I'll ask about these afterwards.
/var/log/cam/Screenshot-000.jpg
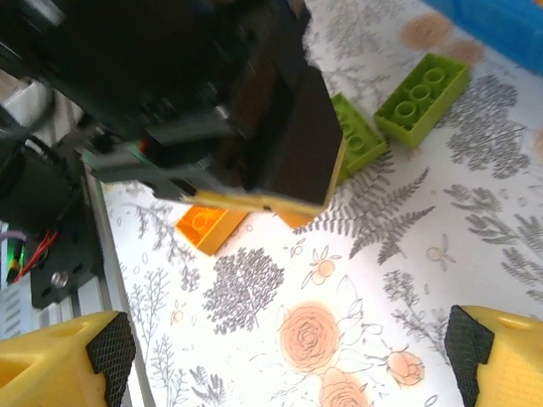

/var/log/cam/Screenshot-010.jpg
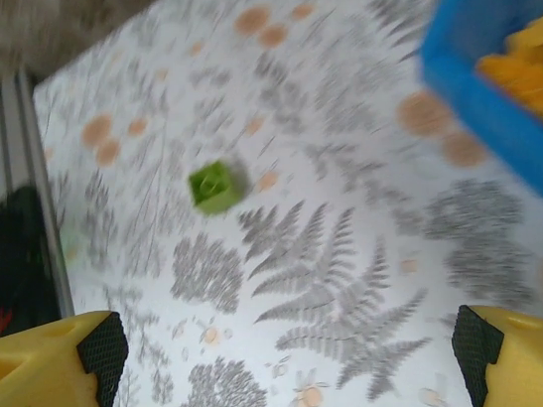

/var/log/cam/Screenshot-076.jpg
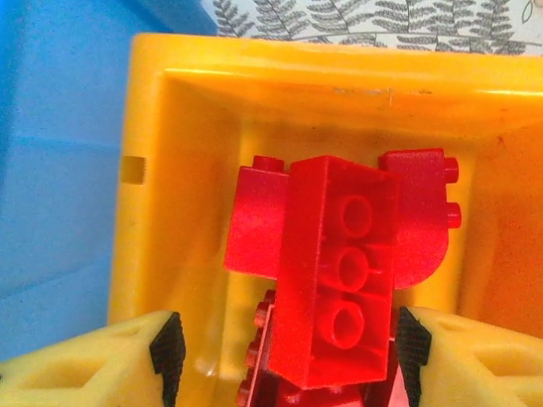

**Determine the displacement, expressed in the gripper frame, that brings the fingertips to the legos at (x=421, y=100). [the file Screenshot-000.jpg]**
9.2 centimetres to the right, 1.0 centimetres up, 18.6 centimetres forward.

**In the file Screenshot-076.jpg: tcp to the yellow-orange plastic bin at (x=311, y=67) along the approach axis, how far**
2.4 centimetres.

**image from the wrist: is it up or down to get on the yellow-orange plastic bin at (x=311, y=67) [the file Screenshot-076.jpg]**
Up.

